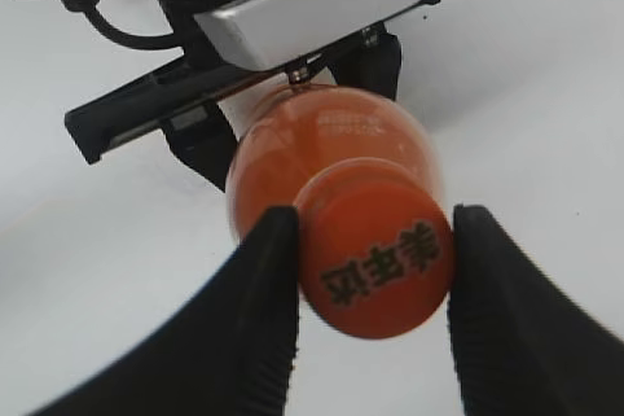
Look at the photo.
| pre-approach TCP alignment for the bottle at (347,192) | 0.5 centimeters left, 1.7 centimeters up. |
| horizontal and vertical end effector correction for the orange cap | 0.1 centimeters left, 1.1 centimeters up. |
